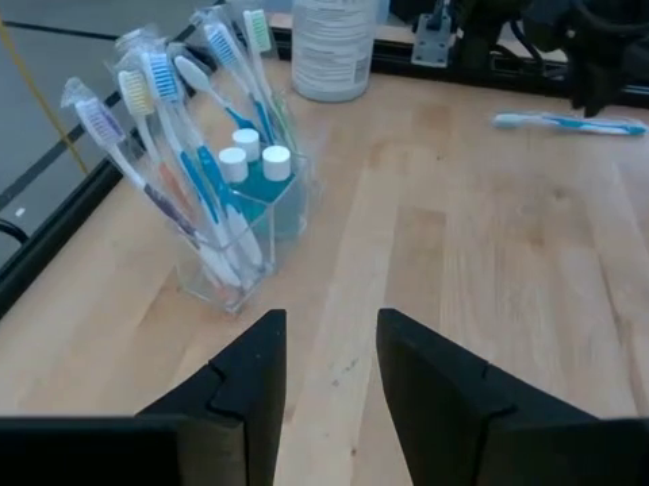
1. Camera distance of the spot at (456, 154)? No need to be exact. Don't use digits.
five hundred twenty-six millimetres
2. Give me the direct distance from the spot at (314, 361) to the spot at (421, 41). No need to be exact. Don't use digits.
five hundred forty-five millimetres
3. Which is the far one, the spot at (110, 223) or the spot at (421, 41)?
the spot at (421, 41)
